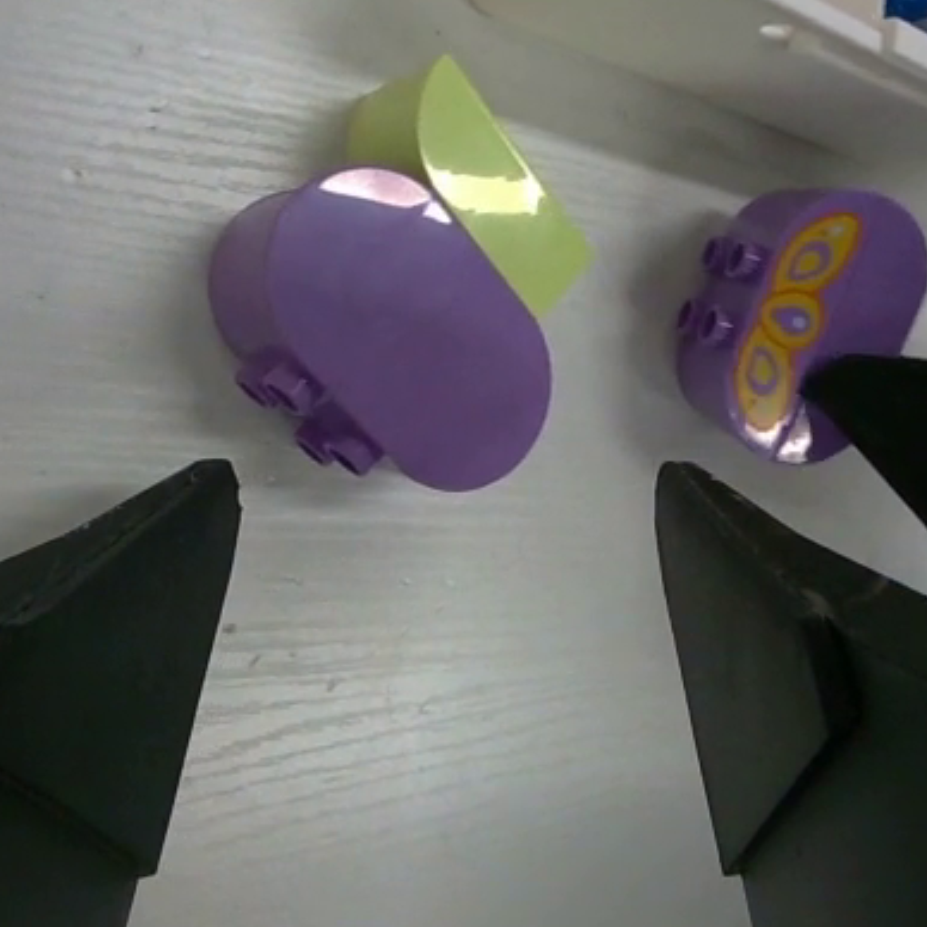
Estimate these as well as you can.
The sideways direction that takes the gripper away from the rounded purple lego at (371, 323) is right.
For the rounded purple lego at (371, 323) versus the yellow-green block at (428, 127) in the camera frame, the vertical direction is down.
